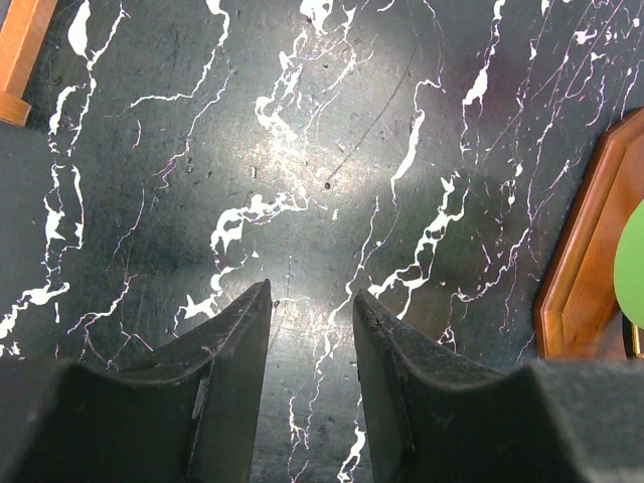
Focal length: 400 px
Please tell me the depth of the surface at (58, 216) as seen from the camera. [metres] Approx. 0.207 metres
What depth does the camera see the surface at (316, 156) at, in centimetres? Approx. 24.3 centimetres
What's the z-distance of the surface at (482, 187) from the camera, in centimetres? Approx. 28.2 centimetres
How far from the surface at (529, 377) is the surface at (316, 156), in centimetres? Approx. 22.1 centimetres
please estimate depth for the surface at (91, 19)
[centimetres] Approx. 19.8 centimetres
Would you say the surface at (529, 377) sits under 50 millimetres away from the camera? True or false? True
